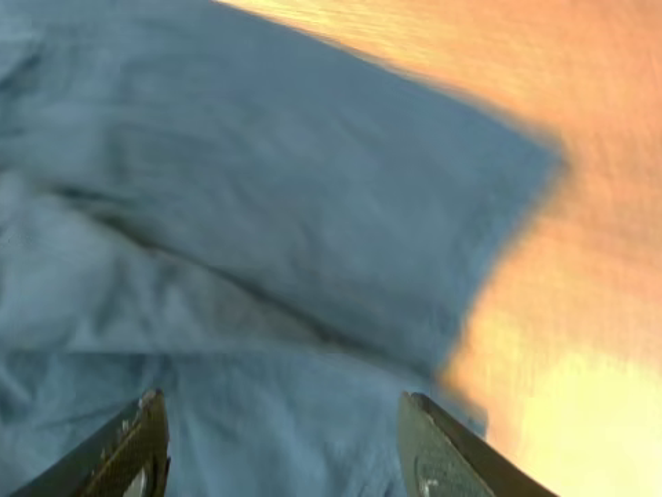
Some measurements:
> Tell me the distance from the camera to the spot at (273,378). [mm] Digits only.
212
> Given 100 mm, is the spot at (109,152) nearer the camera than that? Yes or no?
no
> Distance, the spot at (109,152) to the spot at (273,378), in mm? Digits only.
161
